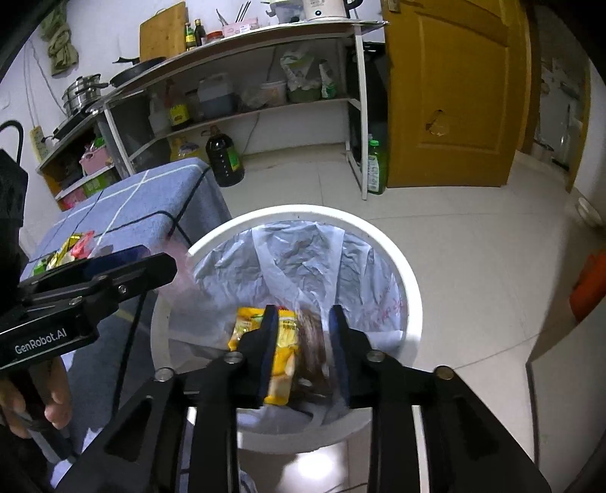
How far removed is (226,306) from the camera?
0.273m

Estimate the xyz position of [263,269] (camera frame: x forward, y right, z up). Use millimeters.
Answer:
(294, -49, -18)

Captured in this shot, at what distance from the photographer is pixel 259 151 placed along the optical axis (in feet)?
3.971

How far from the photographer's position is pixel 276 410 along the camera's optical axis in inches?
6.49

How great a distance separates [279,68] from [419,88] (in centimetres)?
66.9

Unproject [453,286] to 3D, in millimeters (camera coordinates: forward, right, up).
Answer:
(603, 465, -96)

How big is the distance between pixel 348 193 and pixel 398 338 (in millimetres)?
907

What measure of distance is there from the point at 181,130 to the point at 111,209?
802mm

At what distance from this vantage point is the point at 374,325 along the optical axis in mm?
210

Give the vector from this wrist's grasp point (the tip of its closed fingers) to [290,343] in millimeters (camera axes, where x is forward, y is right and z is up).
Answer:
(91, -13, -51)

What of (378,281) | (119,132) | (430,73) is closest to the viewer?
(378,281)

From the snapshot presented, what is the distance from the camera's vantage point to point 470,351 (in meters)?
0.455

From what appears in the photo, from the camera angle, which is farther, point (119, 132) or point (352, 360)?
point (119, 132)

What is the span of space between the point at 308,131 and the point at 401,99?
1.884 ft

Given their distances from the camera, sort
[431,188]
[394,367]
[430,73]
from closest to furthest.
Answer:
1. [394,367]
2. [430,73]
3. [431,188]

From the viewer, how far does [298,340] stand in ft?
0.739

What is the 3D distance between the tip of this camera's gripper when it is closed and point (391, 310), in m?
0.096

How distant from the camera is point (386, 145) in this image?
86.4 cm

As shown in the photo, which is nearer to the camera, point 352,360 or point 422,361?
point 352,360

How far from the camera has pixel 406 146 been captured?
0.827m

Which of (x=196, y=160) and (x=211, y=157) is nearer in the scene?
(x=196, y=160)

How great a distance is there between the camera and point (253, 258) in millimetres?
283

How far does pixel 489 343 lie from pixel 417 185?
76.0 centimetres

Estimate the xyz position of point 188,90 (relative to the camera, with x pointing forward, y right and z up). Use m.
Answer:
(0.828, -0.553, 0.806)

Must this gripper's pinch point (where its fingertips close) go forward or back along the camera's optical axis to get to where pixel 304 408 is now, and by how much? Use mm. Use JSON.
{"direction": "forward", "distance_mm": 44}

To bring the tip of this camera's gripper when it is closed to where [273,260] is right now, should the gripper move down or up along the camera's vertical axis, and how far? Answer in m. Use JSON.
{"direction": "up", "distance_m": 0.030}

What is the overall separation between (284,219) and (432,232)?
714 millimetres
